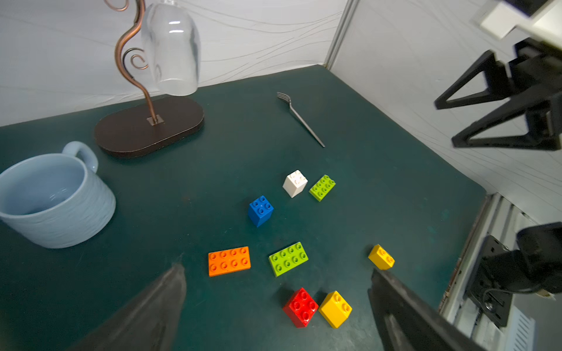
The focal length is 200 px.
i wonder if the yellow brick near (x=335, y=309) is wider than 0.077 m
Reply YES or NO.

NO

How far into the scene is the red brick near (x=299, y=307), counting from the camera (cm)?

26.7

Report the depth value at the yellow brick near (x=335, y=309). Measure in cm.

28.8

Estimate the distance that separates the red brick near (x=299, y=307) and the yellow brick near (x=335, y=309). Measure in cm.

6.1

